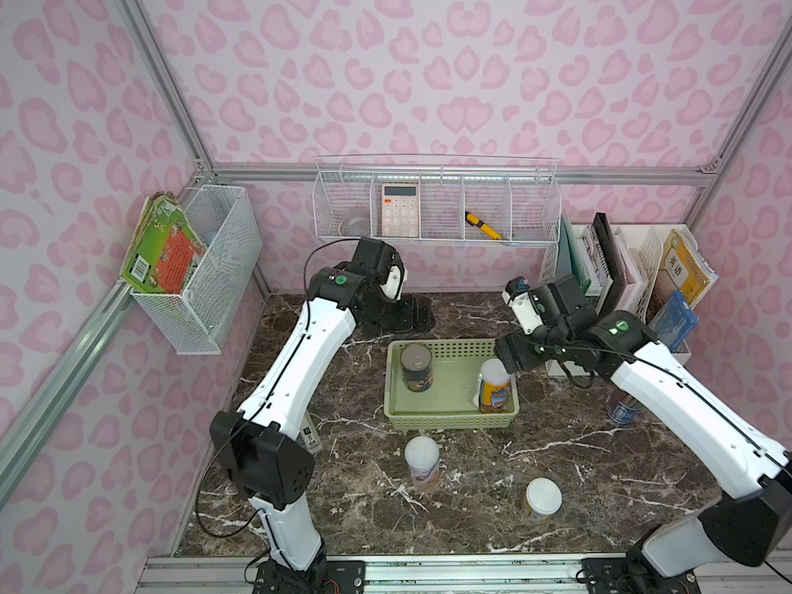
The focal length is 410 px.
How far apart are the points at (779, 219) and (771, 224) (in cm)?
1.7
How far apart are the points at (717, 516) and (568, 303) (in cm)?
29.5
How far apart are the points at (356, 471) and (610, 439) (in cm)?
57.5
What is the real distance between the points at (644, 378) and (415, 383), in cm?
58.1
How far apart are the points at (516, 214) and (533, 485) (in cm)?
64.4
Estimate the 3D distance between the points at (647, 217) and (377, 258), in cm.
81.7
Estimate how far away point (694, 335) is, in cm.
109.5
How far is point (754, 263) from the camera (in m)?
0.895
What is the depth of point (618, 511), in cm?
83.1
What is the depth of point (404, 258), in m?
1.181
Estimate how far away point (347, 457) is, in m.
0.907
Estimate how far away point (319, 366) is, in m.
0.518
